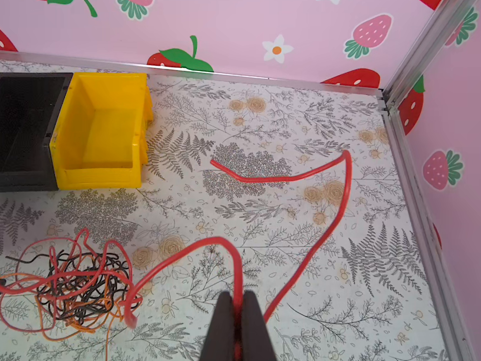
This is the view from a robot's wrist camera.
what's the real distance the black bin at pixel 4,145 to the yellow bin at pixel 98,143 14.2 centimetres
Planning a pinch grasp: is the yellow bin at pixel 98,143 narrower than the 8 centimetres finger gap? no
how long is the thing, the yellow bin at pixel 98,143 18.4 centimetres
